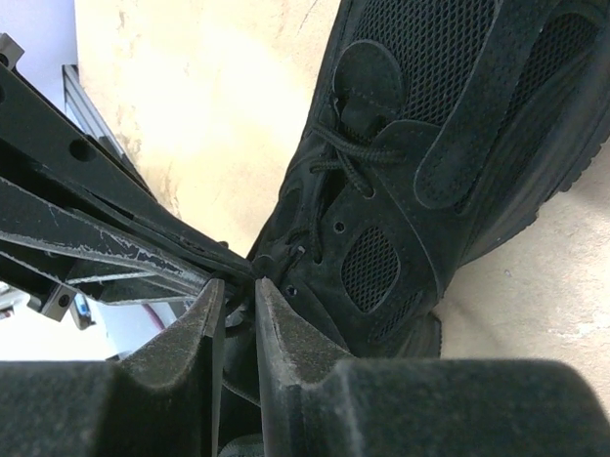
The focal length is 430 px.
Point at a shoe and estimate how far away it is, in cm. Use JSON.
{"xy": [473, 90], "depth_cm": 11.5}
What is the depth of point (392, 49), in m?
0.124
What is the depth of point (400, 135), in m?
0.128
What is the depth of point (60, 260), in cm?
17.6
